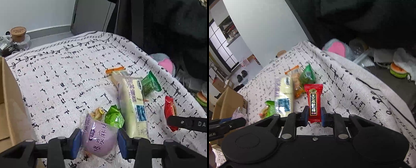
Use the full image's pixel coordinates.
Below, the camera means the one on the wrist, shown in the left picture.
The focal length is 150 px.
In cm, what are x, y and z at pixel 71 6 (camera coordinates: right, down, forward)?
(-30.2, -76.4, 126.6)

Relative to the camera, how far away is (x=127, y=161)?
20.9cm

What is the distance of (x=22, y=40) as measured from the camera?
3.305 feet

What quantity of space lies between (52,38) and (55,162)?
139.7 cm

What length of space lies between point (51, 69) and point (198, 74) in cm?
39.5

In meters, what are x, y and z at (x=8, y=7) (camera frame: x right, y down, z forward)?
(-0.747, -0.643, 0.873)

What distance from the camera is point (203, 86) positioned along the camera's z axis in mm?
405

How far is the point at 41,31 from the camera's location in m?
1.231

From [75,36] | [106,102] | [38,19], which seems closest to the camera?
[106,102]

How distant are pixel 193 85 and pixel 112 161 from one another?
0.351 m

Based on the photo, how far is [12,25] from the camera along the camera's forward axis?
998mm

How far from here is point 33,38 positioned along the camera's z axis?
3.975 feet

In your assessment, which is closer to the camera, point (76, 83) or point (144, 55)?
point (76, 83)

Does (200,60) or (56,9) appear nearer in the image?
(200,60)

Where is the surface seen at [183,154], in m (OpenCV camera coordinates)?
(0.049, 0.042, 0.071)

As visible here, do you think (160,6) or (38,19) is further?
(38,19)

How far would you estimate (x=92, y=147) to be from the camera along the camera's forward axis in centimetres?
12.7

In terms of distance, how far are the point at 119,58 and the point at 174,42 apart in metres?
0.162

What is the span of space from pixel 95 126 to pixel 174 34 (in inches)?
12.59

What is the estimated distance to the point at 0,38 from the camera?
88.1 centimetres

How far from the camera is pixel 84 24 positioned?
1.273 metres

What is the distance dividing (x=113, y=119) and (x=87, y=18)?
1.194 metres

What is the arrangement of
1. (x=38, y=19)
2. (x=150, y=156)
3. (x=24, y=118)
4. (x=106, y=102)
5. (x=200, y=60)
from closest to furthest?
(x=150, y=156) → (x=24, y=118) → (x=106, y=102) → (x=200, y=60) → (x=38, y=19)
